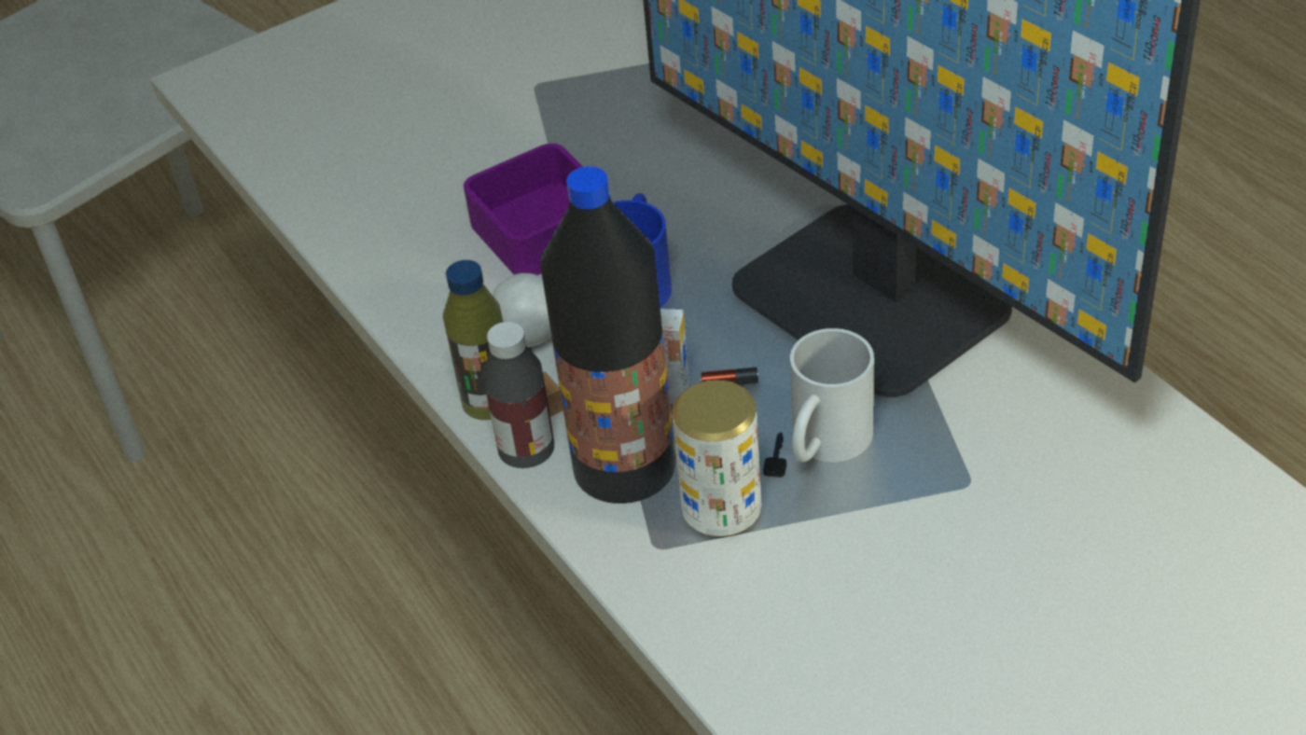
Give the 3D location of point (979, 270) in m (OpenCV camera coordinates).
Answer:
(0.272, -0.080, 1.519)

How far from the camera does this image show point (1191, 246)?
2727 millimetres

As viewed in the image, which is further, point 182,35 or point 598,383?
point 182,35

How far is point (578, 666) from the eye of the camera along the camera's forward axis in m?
2.266

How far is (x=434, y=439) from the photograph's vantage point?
8.408 feet

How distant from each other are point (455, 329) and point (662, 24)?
376 mm

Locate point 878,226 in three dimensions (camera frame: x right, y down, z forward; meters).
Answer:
(0.199, -0.125, 1.618)

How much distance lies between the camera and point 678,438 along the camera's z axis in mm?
1430

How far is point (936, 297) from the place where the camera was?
5.446 ft

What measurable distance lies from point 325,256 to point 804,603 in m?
0.632

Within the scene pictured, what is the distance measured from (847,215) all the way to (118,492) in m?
1.259

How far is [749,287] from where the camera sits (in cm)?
168.8

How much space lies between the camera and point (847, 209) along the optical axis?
5.764ft

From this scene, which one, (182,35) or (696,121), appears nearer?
(696,121)

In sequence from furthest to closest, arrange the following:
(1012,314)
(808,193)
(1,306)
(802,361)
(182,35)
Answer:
(1,306) → (182,35) → (808,193) → (1012,314) → (802,361)

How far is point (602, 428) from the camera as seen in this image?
1462mm

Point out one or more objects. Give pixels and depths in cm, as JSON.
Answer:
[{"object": "monitor", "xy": [950, 161], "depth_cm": 147.4}]

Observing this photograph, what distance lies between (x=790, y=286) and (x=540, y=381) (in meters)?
0.293
